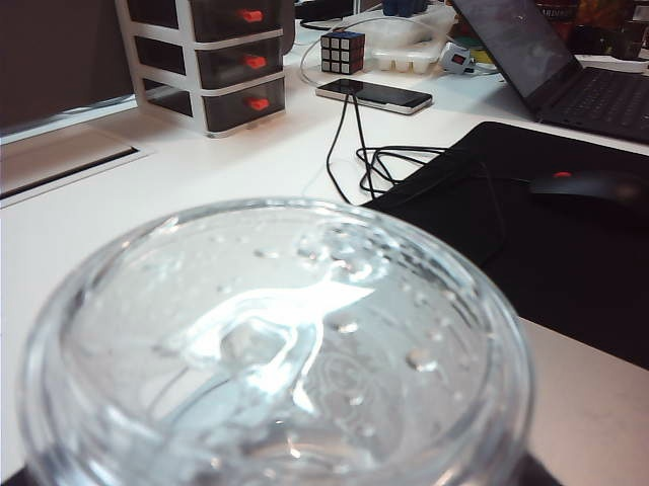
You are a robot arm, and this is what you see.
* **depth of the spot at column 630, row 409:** 220 millimeters
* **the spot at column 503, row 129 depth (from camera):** 570 millimeters
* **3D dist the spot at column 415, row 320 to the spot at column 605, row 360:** 101 millimeters
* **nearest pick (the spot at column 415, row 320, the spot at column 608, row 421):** the spot at column 608, row 421
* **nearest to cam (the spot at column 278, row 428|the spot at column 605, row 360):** the spot at column 278, row 428
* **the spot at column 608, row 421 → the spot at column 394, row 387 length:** 99 millimeters
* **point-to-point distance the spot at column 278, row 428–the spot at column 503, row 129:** 484 millimeters
